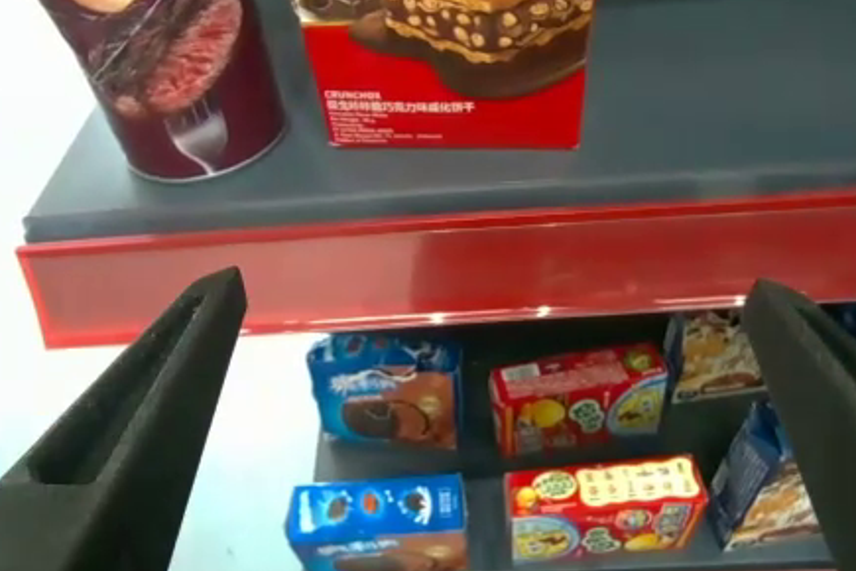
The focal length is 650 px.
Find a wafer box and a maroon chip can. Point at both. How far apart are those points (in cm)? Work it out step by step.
Wafer box: at (443, 50), depth ≈ 20.3 cm
Maroon chip can: at (178, 69), depth ≈ 20.4 cm
Offset in the image plane ≈ 8.5 cm
Depth offset = 20.4 - 20.3 = 0.1 cm
Total distance = √(offset in the image plane² + depth offset²) = √(8.5² + 0.1²) = 8.5 cm
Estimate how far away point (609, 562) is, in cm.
50.1
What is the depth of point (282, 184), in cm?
22.2
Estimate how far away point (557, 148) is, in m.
0.23
